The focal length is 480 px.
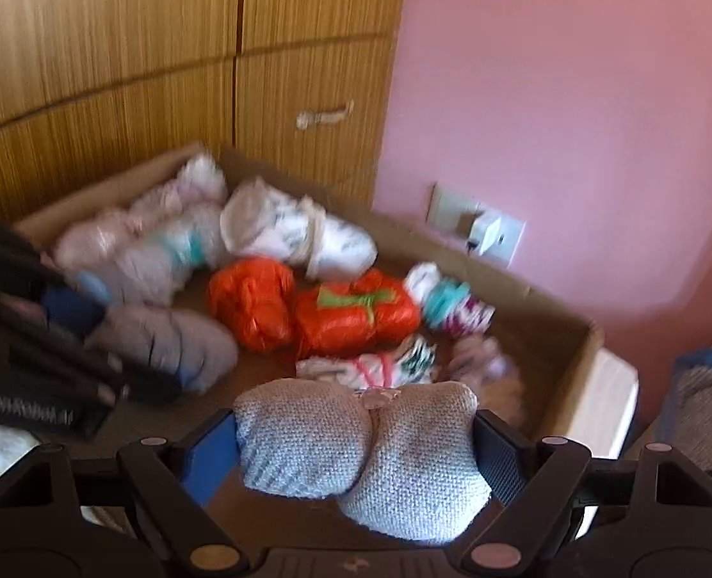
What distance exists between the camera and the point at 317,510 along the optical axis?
18.4 cm

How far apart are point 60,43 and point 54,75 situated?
27mm

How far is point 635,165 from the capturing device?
555 mm

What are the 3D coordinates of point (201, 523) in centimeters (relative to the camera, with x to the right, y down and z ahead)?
(-2.3, 3.5, 6.3)

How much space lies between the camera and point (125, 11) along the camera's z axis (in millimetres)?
322

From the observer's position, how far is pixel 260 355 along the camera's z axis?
0.240 metres

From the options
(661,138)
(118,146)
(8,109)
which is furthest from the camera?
(661,138)

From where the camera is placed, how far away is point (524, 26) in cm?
55.3

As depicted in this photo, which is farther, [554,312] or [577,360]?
[554,312]

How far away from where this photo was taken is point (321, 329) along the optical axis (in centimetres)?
22.7

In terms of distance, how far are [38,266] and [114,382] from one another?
0.229ft

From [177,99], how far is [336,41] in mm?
246

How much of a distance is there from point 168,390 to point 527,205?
0.629 metres

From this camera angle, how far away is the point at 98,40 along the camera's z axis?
318mm

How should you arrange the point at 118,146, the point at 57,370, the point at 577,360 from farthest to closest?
1. the point at 118,146
2. the point at 577,360
3. the point at 57,370

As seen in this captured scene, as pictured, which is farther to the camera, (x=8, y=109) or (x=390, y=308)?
(x=8, y=109)

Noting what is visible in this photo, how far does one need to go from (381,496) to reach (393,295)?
0.456ft

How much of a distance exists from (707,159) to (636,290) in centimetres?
23.5

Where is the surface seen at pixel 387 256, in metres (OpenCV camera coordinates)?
(0.020, -0.020, 0.296)

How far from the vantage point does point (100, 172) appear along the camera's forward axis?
390mm

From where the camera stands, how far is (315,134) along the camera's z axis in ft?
2.071

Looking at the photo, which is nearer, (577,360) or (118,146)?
(577,360)

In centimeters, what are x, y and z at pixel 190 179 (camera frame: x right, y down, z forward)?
(-11.5, -7.7, 31.4)
